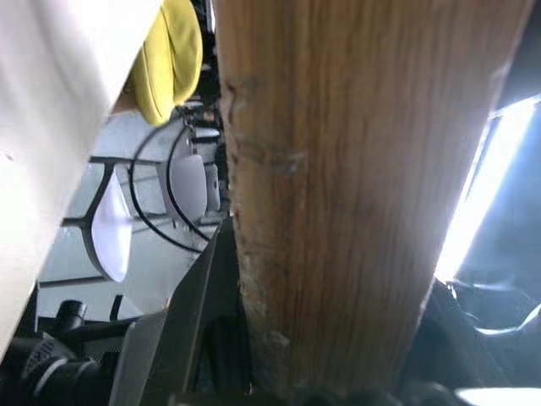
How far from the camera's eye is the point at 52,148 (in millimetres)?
200

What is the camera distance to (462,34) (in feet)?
0.130

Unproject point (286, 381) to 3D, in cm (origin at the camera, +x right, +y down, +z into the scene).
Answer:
(0.3, 3.4, 6.3)

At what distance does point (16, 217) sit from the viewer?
16.6cm

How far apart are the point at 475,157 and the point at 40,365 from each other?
1.007 ft

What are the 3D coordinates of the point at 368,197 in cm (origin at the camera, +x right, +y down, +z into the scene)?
(1.4, -0.1, 4.9)

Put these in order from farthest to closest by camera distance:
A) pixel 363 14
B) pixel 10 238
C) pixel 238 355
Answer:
pixel 10 238 > pixel 238 355 > pixel 363 14

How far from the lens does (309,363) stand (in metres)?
0.060

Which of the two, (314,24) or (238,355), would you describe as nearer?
(314,24)

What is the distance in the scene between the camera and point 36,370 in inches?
9.40

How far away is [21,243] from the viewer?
16.9cm

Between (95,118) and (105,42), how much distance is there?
0.253 feet

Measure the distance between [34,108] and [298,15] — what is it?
7.91 inches

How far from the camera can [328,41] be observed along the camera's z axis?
40 millimetres

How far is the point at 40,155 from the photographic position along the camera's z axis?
18.8 centimetres

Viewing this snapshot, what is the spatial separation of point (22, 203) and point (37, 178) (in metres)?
0.019

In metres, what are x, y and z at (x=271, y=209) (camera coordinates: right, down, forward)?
(0.000, 0.001, 0.052)

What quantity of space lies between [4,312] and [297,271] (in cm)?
16.9

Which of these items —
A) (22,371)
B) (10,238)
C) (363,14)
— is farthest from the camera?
(22,371)

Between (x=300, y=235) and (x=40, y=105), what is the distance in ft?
0.666

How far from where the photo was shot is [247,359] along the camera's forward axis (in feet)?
0.207

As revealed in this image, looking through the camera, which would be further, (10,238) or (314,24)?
(10,238)

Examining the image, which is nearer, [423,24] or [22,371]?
[423,24]
